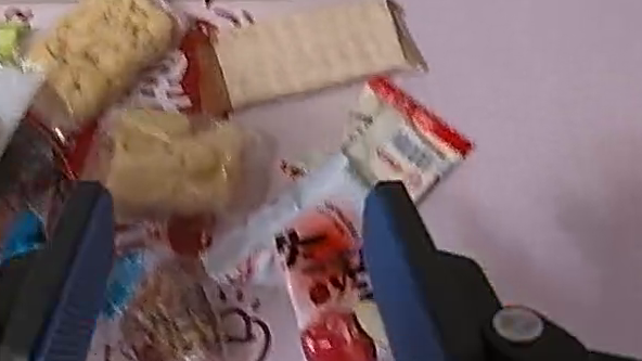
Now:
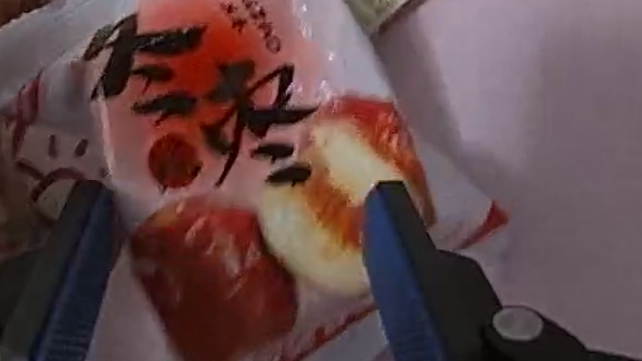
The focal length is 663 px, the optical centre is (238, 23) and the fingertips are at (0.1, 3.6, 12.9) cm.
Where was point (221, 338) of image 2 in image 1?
out of view
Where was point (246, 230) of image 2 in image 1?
[350, 320]
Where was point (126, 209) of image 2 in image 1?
[301, 319]
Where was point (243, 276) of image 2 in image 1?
[351, 342]
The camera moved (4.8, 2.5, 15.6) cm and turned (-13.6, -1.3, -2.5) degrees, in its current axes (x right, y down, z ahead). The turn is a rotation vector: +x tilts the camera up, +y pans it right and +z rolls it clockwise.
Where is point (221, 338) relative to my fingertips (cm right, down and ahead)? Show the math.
Same point in image 1: out of view, so can't triangulate
Depth by eye: about 11.9 cm
Right of the camera: about -0.3 cm
Down from the camera: about 6.1 cm
Offset = (right, down, depth) - fingertips = (-0.3, 6.1, 11.9) - (0.1, 3.6, 12.9) = (-0.4, 2.5, -1.0) cm
Between the fingers? no
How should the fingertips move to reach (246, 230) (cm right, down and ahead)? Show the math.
Same point in image 1: (350, 320)
Lens distortion: too large to triangulate
Depth by eye: about 12.4 cm
Right of the camera = (x - centre x) * depth / focal length = (246 - 238) * 12.4 / 663 = 0.1 cm
Down from the camera = (y - centre y) * depth / focal length = (230 - 23) * 12.4 / 663 = 3.9 cm
Offset = (right, down, depth) - fingertips = (0.1, 3.9, 12.4) - (0.1, 3.6, 12.9) = (0.0, 0.3, -0.5) cm
Between the fingers? yes
